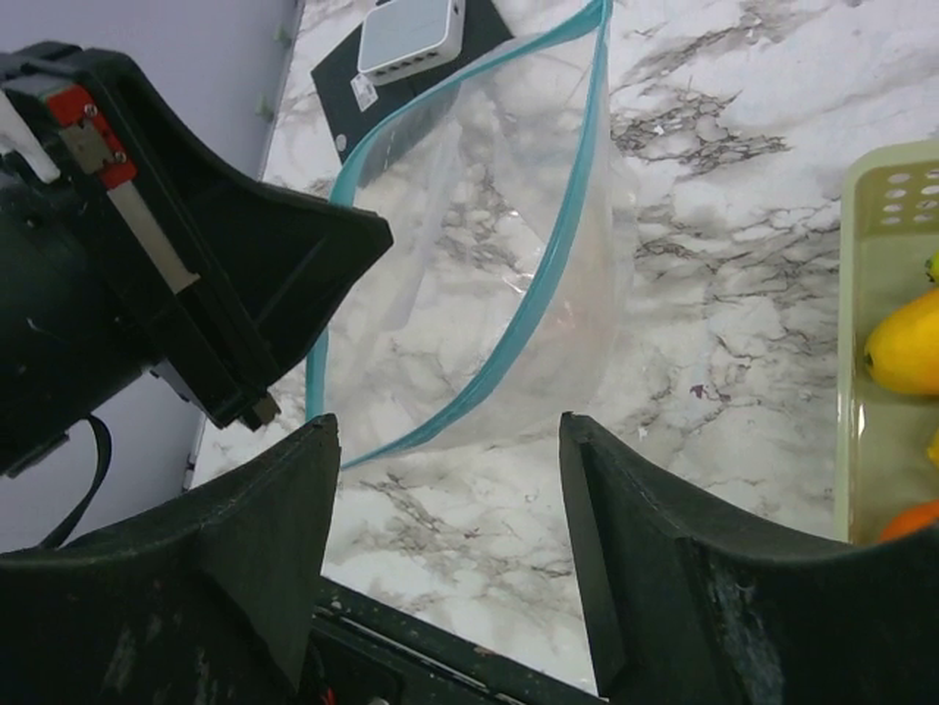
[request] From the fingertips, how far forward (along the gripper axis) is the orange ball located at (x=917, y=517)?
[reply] 1.2 in in the pointing direction.
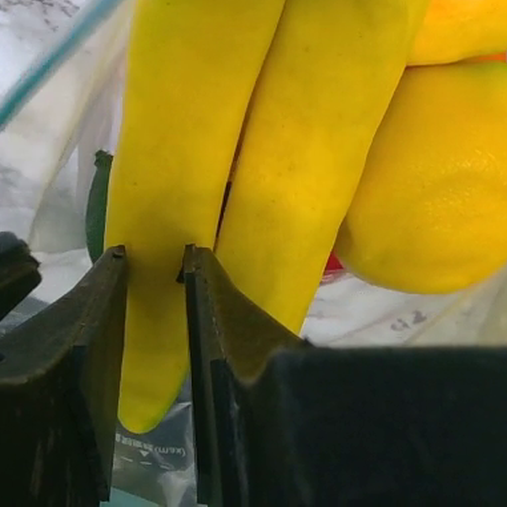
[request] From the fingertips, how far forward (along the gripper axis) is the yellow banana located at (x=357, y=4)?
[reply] 1.2 in in the pointing direction.
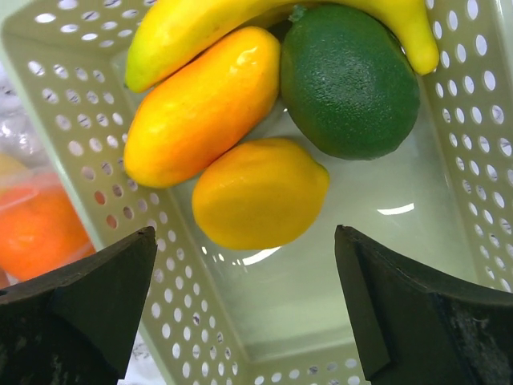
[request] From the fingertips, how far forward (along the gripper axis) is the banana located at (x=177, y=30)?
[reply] 2.9 in in the pointing direction.
